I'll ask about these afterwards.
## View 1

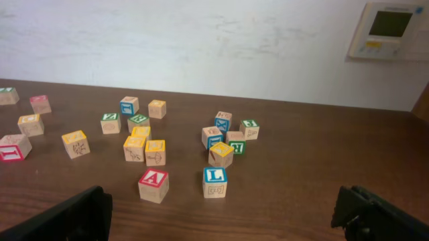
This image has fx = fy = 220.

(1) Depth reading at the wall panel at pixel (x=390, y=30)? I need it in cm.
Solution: 54.3 cm, roughly.
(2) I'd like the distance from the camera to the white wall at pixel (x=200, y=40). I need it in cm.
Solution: Looks like 56.2 cm.
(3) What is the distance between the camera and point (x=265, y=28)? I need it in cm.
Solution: 54.6 cm or so.
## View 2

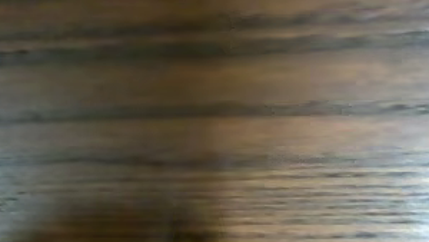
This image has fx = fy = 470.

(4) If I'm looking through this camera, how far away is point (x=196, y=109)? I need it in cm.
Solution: Its depth is about 7.7 cm.
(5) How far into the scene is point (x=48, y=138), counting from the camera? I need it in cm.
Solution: 8.3 cm or so.
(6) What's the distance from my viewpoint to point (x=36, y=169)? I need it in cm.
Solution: The camera is 8.6 cm from point (x=36, y=169).
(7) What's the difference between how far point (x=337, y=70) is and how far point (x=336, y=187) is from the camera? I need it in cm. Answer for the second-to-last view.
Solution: by 25.5 cm
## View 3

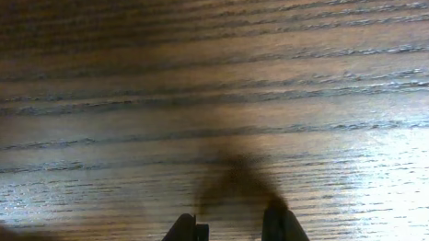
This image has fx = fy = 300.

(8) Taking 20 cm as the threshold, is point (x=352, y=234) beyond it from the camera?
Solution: no
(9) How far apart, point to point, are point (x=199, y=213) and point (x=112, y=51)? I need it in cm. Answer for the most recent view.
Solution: Around 5.8 cm.
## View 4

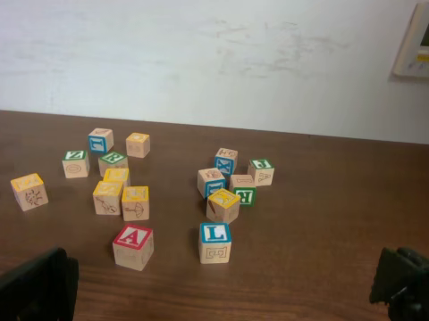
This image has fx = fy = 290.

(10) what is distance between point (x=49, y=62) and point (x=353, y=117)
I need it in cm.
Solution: approx 64.1 cm
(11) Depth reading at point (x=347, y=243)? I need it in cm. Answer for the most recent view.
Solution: Looks like 35.1 cm.
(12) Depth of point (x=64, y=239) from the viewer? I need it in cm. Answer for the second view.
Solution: Estimated at 9.2 cm.
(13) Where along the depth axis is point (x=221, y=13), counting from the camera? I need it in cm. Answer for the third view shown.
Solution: 7.5 cm.
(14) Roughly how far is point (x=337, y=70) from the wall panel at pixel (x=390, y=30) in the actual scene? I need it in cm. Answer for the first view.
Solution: Roughly 14.7 cm.
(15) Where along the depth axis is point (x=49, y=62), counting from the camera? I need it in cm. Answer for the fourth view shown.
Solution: It's 57.4 cm away.
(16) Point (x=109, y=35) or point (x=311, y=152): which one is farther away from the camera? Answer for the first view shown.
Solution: Point (x=109, y=35), I'd say.
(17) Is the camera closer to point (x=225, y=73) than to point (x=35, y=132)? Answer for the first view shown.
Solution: no
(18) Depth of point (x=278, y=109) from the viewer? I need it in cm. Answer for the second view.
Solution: 7.6 cm from the camera.
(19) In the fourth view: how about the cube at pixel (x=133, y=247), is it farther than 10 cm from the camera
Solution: yes
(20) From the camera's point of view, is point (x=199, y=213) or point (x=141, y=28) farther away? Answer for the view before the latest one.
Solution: Point (x=199, y=213), I'd say.
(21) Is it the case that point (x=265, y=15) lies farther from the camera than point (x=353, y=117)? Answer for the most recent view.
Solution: no
